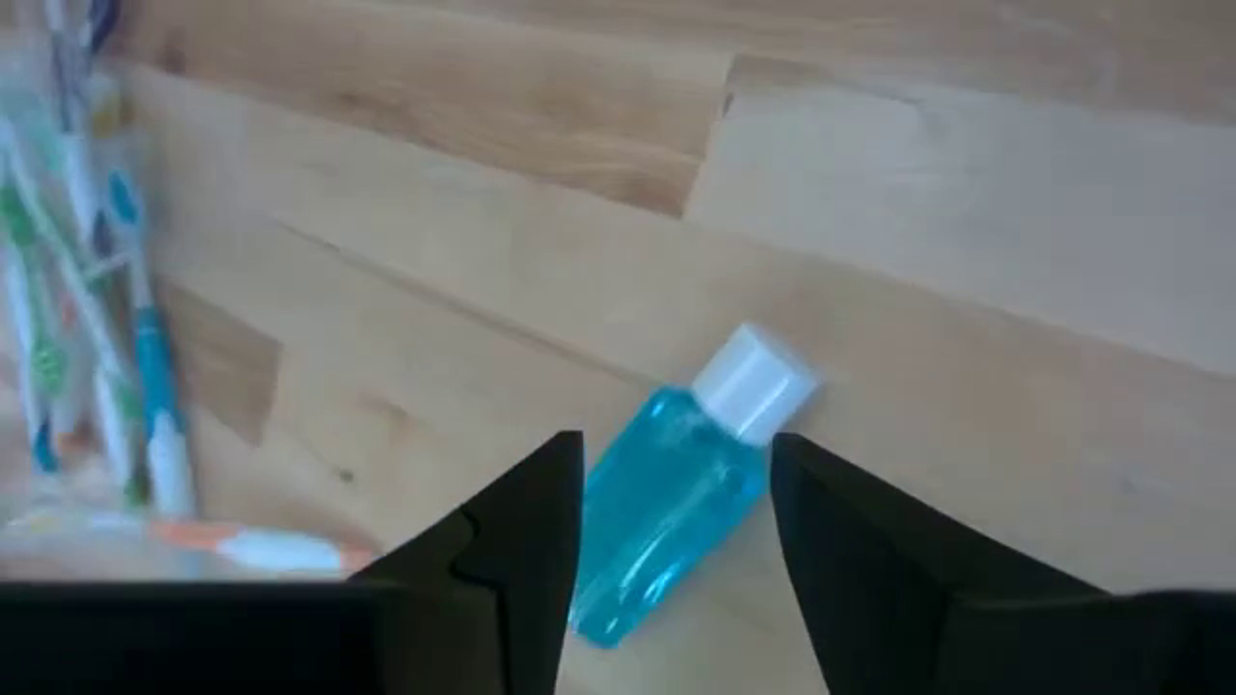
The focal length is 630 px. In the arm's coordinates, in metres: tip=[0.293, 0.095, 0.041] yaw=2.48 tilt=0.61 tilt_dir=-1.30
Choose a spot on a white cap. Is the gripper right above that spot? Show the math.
White cap: at (754, 387)
Where the gripper would land: (744, 430)
Offset right in the picture ≈ 0.002 m
Offset up in the picture ≈ 0.010 m
Picture right, in the arm's axes = (cos(yaw), sin(yaw)) = (cos(2.48), sin(2.48)) = (-0.789, 0.614)
Picture up, in the arm's axes = (-sin(yaw), cos(yaw)) = (-0.614, -0.789)
Move = offset right · picture right + offset up · picture up = 0.002 · (-0.789, 0.614) + 0.010 · (-0.614, -0.789) = (-0.008, -0.007) m
Goal = tip + move = (0.293, 0.095) + (-0.008, -0.007) = (0.285, 0.088) m
Length of the move = √((-0.008)² + (-0.007)²) = 0.011 m
Lined up (within 0.02 m)? 0.011 < 0.02, so yes
